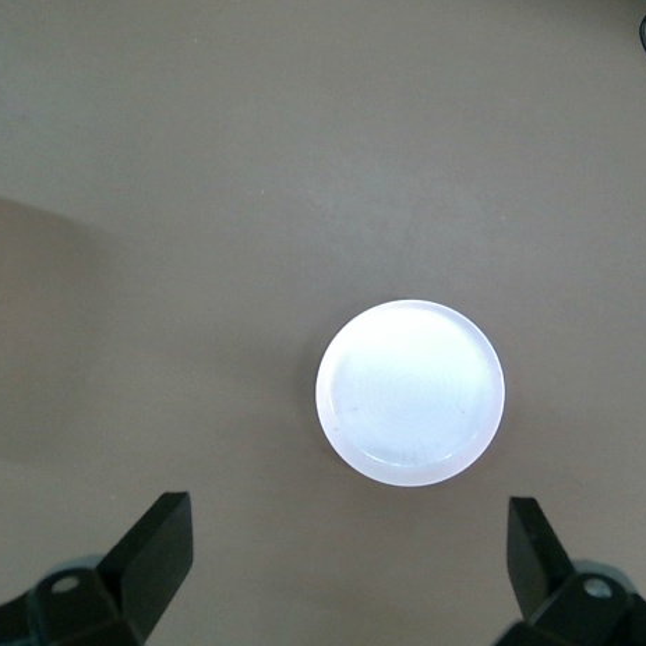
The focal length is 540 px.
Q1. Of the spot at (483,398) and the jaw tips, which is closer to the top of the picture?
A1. the spot at (483,398)

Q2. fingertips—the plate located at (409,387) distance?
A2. 37.8 cm

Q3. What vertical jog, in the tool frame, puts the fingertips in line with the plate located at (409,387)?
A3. 5.7 cm down

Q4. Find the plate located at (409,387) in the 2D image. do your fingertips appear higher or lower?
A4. lower

